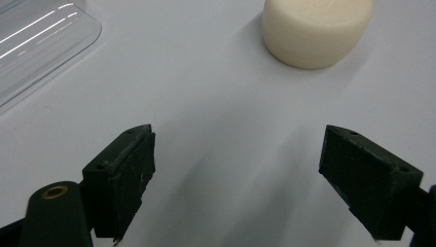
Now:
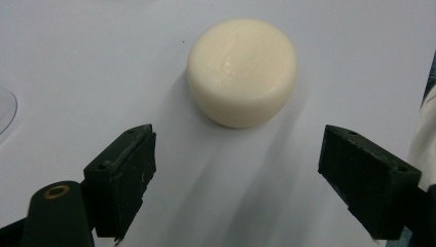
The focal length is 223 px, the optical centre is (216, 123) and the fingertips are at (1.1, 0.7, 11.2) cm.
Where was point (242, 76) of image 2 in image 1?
[321, 8]
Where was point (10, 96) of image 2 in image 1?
[96, 22]
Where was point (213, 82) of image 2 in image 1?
[293, 9]
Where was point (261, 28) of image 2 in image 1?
out of view
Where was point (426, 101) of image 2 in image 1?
out of view
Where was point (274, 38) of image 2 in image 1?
out of view
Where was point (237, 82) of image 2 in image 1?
[315, 12]
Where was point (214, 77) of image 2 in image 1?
[294, 6]
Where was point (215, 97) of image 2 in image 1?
[291, 20]
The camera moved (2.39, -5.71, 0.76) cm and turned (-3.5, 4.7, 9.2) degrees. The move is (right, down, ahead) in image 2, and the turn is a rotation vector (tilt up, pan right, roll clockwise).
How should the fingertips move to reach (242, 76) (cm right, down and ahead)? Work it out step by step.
In image 1: (321, 8)
Lens distortion: small
With the camera's turn undone = (321, 8) rotated by (3.5, -4.7, -9.2) degrees = (282, -20)
Disparity in y = -20 − 76 = -96 px
Pixels from centre = -20 − 123 = -143 px
Depth = (focal length × move down − pixels from centre × move ahead) / disparity = (223 × (-5.71) − (-143) × 0.76) / (-96) = (-1273.33 − (-108.68)) / (-96) = -1164.65 / (-96) = 12.1 cm
Right of the camera = (x − centre x) × depth / focal length = (242 − 216) × 12.1 / 223 = 1.4 cm
Down from the camera = (y − centre y) × depth / focal length = (76 − 123) × 12.1 / 223 = -2.6 cm
Offset = (right, down, depth) − fingertips = (1.4, -2.6, 12.1) − (1.1, 0.7, 11.2) = (0.3, -3.3, 0.9) cm
Between the fingers? no
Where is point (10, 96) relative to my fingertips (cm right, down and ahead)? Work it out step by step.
In image 1: (96, 22)
Lens distortion: small
With the camera's turn undone = (96, 22) rotated by (3.5, -4.7, -9.2) degrees = (50, 23)
Disparity in y = 23 − 96 = -73 px
Pixels from centre = 23 − 123 = -100 px
Depth = (focal length × move down − pixels from centre × move ahead) / disparity = (223 × (-5.71) − (-100) × 0.76) / (-73) = (-1273.33 − (-76)) / (-73) = -1197.33 / (-73) = 16.4 cm
Right of the camera = (x − centre x) × depth / focal length = (10 − 216) × 16.4 / 223 = -15.1 cm
Down from the camera = (y − centre y) × depth / focal length = (96 − 123) × 16.4 / 223 = -2.0 cm
Offset = (right, down, depth) − fingertips = (-15.1, -2.0, 16.4) − (1.1, 0.7, 11.2) = (-16.2, -2.7, 5.2) cm
Between the fingers? no
